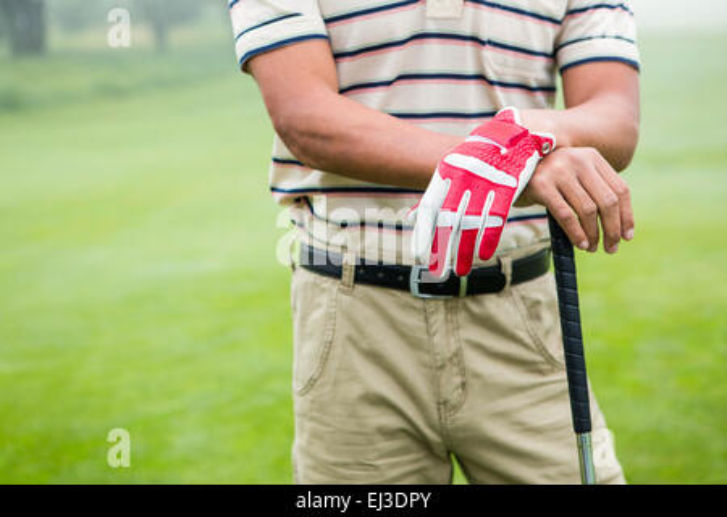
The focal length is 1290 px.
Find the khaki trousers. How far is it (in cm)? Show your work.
Pixel: (433, 386)
Edge pixels: (294, 364), (601, 416)
Apparent size = sqrt((601 - 294)**2 + (416 - 364)**2) = 311 px
Real size ~ 43.8 cm
Depth = focal length * real size / apparent size = 1290 * 43.8 / 311 = 181.7 cm
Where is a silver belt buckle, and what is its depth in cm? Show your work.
Pixel: (419, 281)
Edge pixels: (409, 280), (466, 293)
Apparent size = sqrt((466 - 409)**2 + (293 - 280)**2) = 58 px
Real size ~ 7.9 cm
Depth = focal length * real size / apparent size = 1290 * 7.9 / 58 = 175.7 cm
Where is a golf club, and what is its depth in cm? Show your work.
Pixel: (574, 348)
Edge pixels: (551, 215), (590, 483)
Apparent size = sqrt((590 - 551)**2 + (483 - 215)**2) = 271 px
Real size ~ 34.0 cm
Depth = focal length * real size / apparent size = 1290 * 34.0 / 271 = 161.8 cm
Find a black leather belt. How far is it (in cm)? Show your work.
Pixel: (424, 278)
Edge pixels: (301, 265), (546, 272)
Apparent size = sqrt((546 - 301)**2 + (272 - 265)**2) = 245 px
Real size ~ 34.0 cm
Depth = focal length * real size / apparent size = 1290 * 34.0 / 245 = 179.0 cm
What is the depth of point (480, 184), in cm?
147.8
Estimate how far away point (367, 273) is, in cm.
178.6
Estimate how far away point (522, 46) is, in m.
1.75
